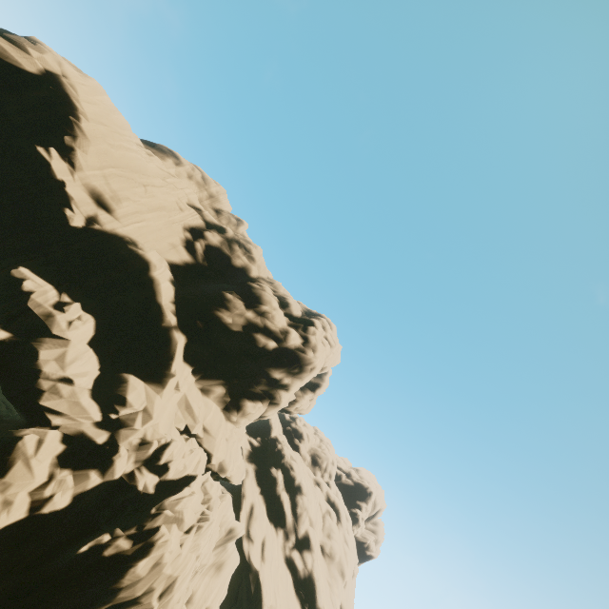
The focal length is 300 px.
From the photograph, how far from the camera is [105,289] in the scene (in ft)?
67.3

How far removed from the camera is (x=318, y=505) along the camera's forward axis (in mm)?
42688

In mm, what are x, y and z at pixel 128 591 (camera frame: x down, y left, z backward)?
(12970, 7937, -13766)

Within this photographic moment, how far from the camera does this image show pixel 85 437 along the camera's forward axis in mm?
14492

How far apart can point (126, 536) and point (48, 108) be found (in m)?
25.5

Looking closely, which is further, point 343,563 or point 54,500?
point 343,563

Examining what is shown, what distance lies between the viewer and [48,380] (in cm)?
1488

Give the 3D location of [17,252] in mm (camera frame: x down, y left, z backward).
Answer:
(-2975, 16459, -17469)

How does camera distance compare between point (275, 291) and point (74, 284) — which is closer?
point (74, 284)

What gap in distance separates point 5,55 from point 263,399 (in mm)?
28754

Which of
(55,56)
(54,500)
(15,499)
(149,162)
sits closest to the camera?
(15,499)

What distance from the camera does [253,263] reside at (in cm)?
3431

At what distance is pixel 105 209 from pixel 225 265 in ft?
39.7

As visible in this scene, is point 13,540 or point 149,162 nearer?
point 13,540

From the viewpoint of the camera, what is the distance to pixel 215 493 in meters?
18.5

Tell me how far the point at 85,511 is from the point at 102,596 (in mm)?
3496

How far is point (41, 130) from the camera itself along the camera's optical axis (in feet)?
65.0

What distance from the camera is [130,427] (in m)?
15.9

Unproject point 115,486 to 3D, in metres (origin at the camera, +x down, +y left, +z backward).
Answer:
(9.04, 9.37, -15.11)

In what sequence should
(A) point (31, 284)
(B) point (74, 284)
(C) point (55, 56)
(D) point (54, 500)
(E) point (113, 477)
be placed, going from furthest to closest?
(C) point (55, 56), (B) point (74, 284), (A) point (31, 284), (E) point (113, 477), (D) point (54, 500)

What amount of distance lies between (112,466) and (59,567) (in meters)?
3.77

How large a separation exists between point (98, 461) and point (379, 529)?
256ft

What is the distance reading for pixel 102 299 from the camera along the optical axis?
20.2 m
